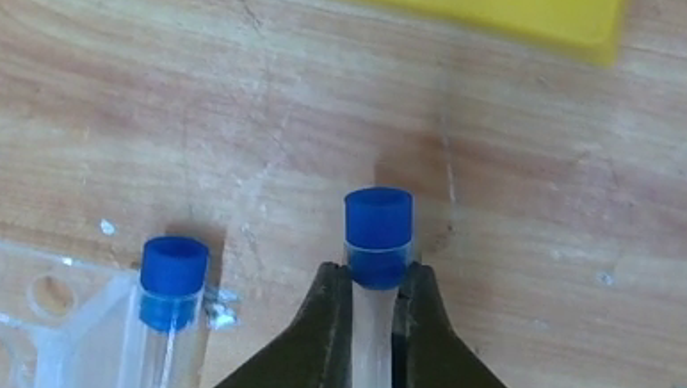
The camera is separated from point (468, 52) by 15 centimeters.
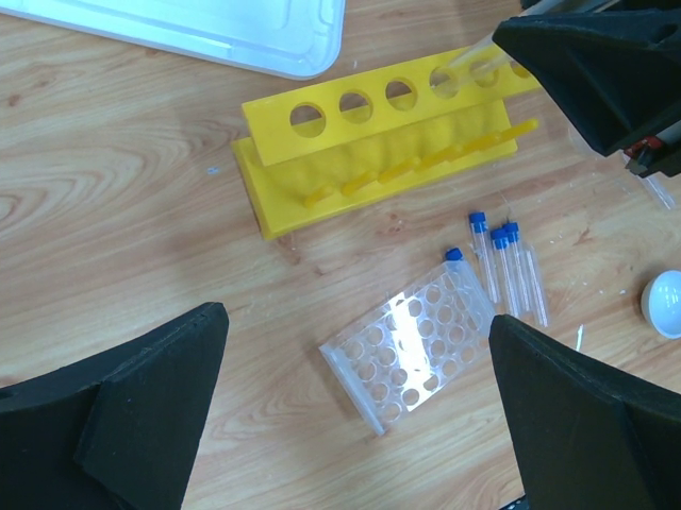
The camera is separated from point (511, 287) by 41 centimeters.
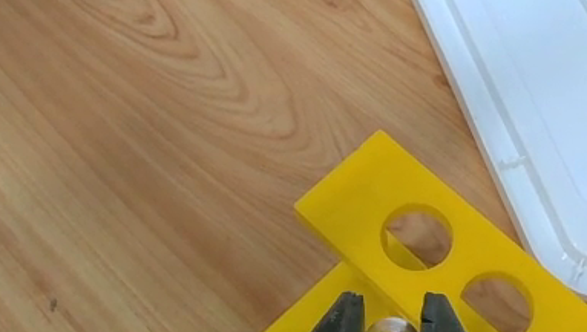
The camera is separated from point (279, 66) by 34 centimeters.
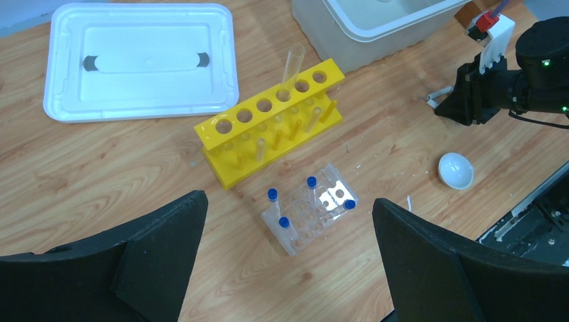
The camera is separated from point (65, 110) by 44 centimeters.
